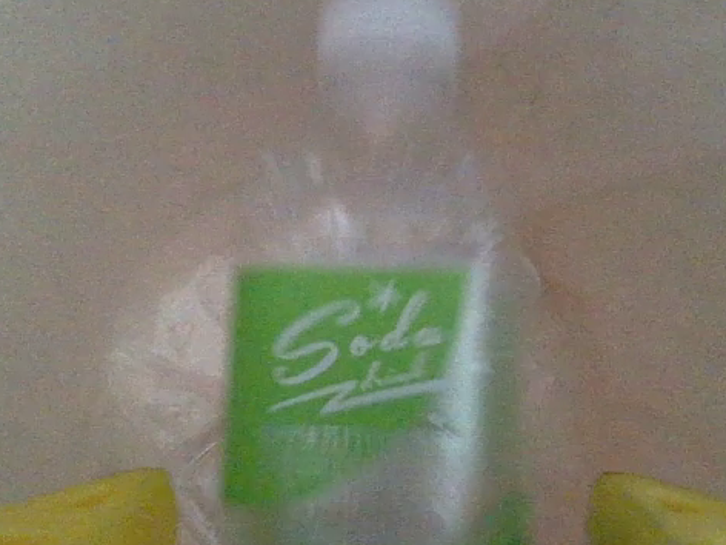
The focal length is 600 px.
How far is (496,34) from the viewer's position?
301mm

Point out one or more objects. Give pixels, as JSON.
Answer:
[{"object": "green label", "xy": [349, 376]}]

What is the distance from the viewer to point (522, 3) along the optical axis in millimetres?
303

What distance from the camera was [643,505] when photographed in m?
0.07

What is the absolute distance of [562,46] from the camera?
30.1 centimetres

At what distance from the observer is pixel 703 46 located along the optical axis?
0.991 feet

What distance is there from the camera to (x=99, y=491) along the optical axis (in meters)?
0.08

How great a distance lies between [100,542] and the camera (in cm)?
7.1

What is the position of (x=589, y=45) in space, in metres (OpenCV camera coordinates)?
(0.115, -0.115, 0.301)

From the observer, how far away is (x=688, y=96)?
29.8 centimetres
